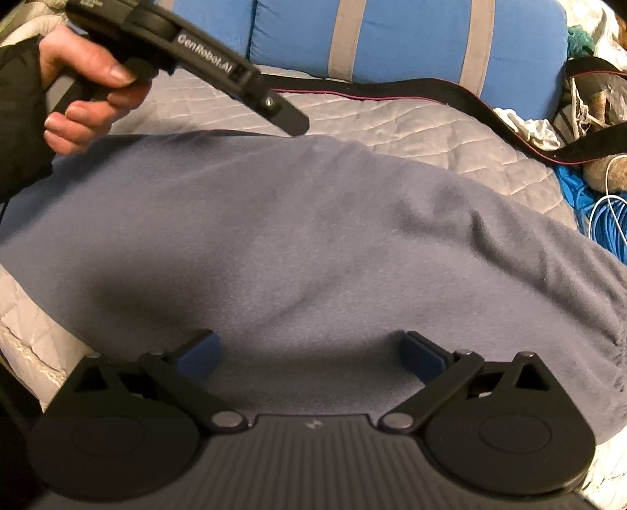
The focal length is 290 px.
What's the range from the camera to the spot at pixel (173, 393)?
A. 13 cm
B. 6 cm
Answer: B
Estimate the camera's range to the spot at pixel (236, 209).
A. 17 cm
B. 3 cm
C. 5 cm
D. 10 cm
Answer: A
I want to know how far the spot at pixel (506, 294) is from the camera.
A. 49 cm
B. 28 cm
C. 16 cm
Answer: C
